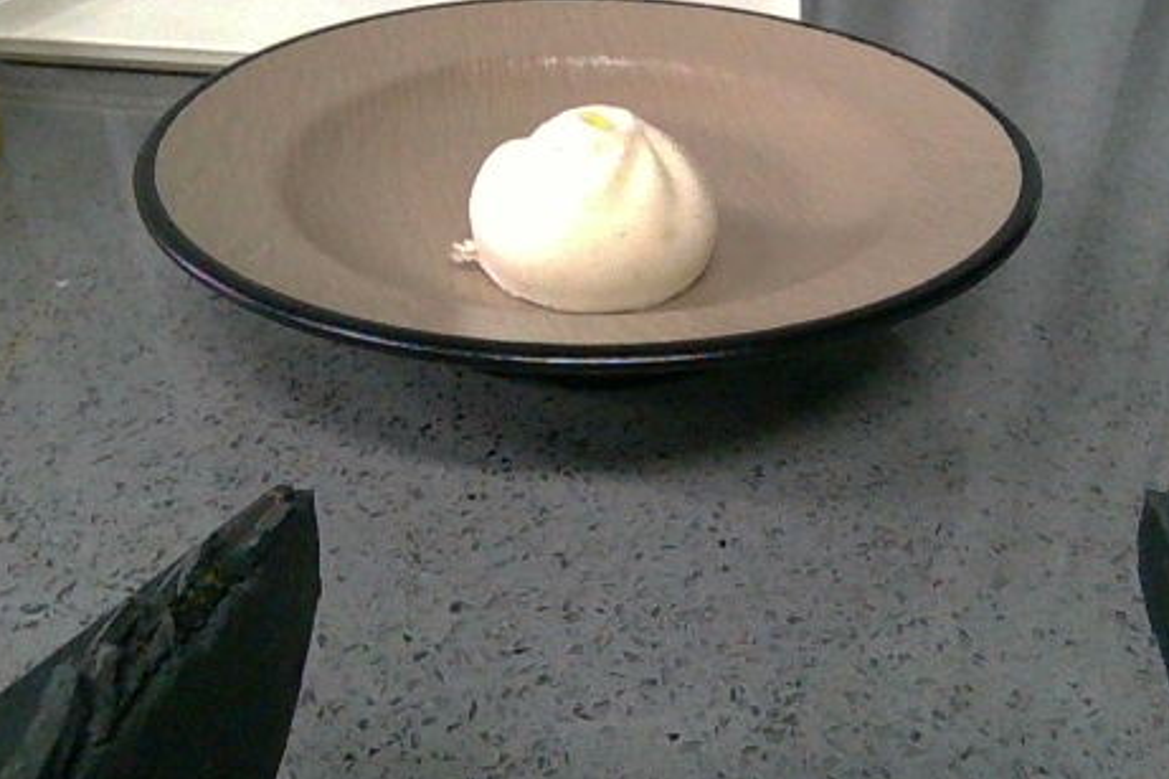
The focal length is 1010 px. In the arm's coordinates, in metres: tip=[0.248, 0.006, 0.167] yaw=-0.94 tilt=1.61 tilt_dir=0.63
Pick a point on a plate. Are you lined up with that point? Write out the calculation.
Plate: pixel (305, 183)
Going straight down, the gripper lands: below the picture
Error right in the picture: about -0.090 m
Error up in the picture: about 0.162 m
Picture right, in the arm's axes = (cos(yaw), sin(yaw)) = (cos(-0.94), sin(-0.94)) = (0.590, -0.808)
Picture up, in the arm's axes = (-sin(yaw), cos(yaw)) = (0.808, 0.590)
Move = error right * picture right + error up * picture up = -0.090 * (0.590, -0.808) + 0.162 * (0.808, 0.590) = (0.078, 0.168) m
New position = tip + move = (0.248, 0.006) + (0.078, 0.168) = (0.326, 0.174) m
Distance to move = sqrt(0.078^2 + 0.168^2) = 0.185 m
Lined up (within 0.02 m)? 0.185 >= 0.02, so no
